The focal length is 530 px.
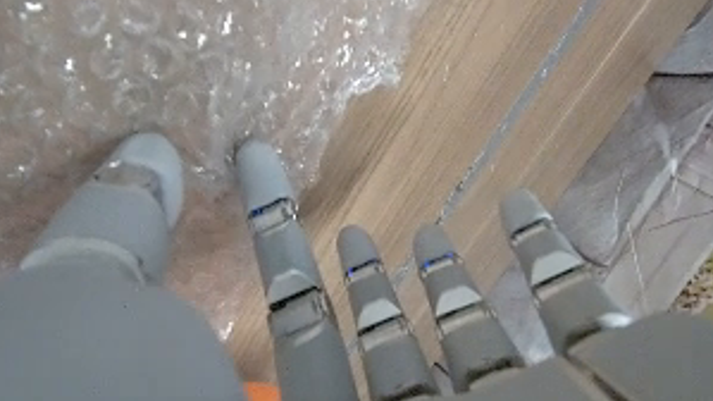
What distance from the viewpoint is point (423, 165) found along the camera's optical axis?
0.287 m

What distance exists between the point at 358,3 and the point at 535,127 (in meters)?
0.244

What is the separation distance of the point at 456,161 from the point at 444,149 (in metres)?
0.024

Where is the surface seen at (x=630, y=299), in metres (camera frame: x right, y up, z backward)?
(0.259, -0.088, -0.507)

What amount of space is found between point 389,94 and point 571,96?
0.227 m

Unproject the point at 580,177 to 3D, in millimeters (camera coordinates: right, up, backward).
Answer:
(230, 19, -562)

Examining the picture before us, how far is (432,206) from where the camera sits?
1.078ft

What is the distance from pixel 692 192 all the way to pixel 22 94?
538 millimetres

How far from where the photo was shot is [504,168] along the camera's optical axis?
1.262 feet

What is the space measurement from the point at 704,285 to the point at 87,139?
512 mm

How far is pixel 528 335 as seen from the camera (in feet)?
1.810

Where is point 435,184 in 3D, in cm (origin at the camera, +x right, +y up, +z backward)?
(4.5, 0.7, -31.2)

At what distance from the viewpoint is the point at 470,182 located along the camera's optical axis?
353 mm

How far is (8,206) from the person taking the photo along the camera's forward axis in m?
0.130

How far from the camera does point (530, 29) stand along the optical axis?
288 millimetres

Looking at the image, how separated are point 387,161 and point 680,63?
41.9 cm

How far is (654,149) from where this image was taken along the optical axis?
528mm

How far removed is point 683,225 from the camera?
496 millimetres
